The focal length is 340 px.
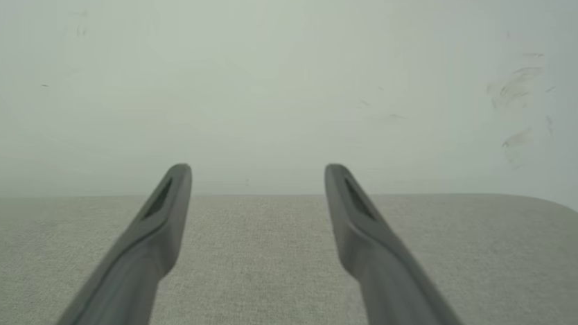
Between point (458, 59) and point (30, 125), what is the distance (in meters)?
0.805

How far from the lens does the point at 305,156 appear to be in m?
0.635

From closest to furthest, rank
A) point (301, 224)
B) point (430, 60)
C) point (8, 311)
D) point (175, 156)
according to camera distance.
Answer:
point (8, 311) < point (301, 224) < point (430, 60) < point (175, 156)

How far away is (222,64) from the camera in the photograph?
57.5cm

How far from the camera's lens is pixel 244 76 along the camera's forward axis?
58.2 cm

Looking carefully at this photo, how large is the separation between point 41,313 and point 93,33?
0.478 meters

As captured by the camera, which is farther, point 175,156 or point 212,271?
point 175,156

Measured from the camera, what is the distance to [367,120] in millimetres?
604

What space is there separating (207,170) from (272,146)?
139 millimetres

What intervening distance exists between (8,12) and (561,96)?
38.09 inches

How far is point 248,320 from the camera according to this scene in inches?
11.02

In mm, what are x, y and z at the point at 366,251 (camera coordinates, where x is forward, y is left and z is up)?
(79, -18, -20)

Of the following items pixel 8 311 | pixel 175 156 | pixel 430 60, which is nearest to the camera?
pixel 8 311

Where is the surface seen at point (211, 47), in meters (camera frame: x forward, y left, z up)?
(0.565, 0.132, 0.198)

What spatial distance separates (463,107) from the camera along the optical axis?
0.588 metres

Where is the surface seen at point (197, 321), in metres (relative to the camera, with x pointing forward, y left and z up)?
(0.278, 0.076, -0.134)

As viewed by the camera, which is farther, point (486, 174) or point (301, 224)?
point (486, 174)

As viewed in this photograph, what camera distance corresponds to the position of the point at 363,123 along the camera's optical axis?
1.991 feet

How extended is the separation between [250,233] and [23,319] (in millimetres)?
233

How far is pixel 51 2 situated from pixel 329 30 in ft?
1.604

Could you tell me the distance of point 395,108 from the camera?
59.4cm

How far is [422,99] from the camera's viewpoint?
586 mm

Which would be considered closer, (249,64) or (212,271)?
(212,271)
